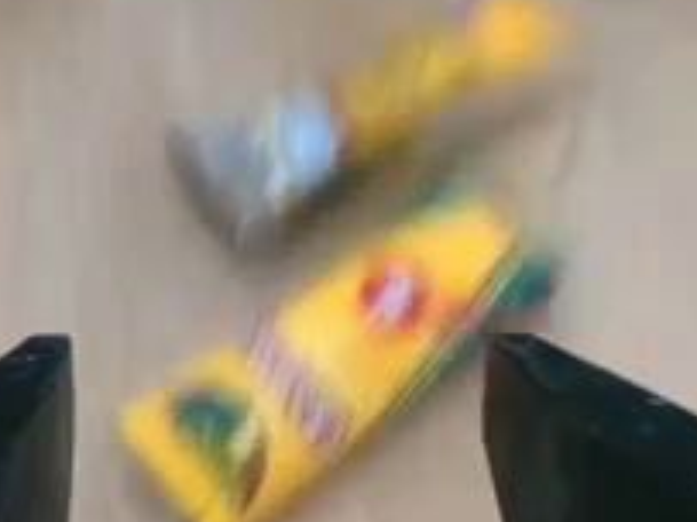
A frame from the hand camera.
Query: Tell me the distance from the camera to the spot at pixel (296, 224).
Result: 0.263 m.
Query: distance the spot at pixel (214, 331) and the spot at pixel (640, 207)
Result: 0.102 m.
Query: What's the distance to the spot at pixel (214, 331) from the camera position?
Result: 0.257 m.
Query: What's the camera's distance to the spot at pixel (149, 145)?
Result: 0.284 m.
